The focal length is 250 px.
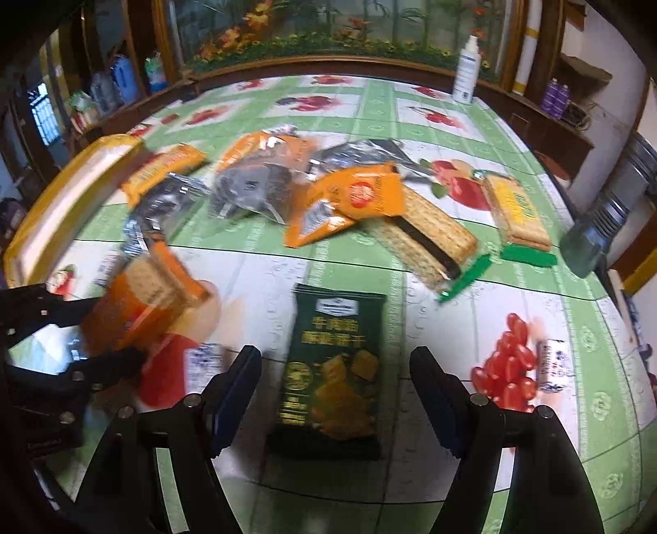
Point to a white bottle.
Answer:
(466,70)

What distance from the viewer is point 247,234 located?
0.174 metres

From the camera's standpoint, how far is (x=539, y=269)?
0.520ft

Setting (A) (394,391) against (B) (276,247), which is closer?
(A) (394,391)

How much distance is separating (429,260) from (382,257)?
34 millimetres

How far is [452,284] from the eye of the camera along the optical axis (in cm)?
13.4

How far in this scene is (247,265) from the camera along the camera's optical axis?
6.26 inches

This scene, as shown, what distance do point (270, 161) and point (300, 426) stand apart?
162 millimetres

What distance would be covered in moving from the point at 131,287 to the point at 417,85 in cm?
65.3

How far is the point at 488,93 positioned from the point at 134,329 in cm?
147.2

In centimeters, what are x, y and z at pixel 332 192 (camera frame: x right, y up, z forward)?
(-0.2, 5.8, 15.4)

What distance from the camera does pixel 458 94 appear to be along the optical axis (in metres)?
0.383

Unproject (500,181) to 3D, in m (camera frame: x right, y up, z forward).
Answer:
(0.157, 0.097, 0.189)

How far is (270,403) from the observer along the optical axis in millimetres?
114

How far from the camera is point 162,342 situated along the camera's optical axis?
0.128 meters

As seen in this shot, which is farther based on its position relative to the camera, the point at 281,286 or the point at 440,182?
the point at 440,182

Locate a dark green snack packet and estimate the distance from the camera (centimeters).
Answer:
(333, 370), 11.5 centimeters

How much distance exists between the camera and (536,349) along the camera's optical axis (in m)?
0.124

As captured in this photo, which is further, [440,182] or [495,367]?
[440,182]
